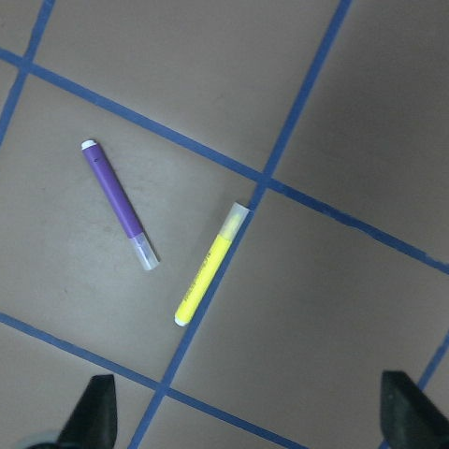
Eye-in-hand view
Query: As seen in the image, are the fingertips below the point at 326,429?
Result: No.
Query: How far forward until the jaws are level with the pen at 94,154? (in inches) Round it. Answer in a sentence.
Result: Along the tool axis, the pen at 94,154 sits beyond the tool tip by 10 in.
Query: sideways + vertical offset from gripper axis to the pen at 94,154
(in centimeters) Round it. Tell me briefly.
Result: The gripper should go 12 cm left and 10 cm up.
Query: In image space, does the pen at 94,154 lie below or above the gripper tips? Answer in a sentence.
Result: In the image, the pen at 94,154 is above the gripper tips.
